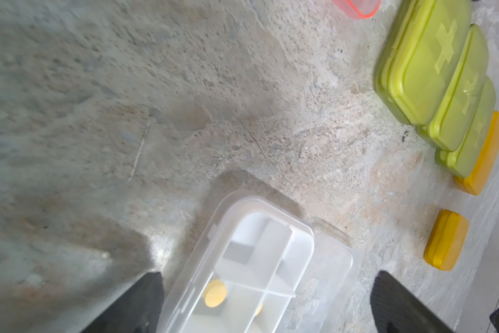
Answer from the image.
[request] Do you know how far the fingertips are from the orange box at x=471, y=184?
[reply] 0.317 meters
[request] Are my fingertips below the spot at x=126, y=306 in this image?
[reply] no
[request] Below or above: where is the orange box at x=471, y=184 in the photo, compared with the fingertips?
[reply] above
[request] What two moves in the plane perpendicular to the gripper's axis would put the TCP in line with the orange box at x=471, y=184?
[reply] right by 0.248 meters; down by 0.087 meters
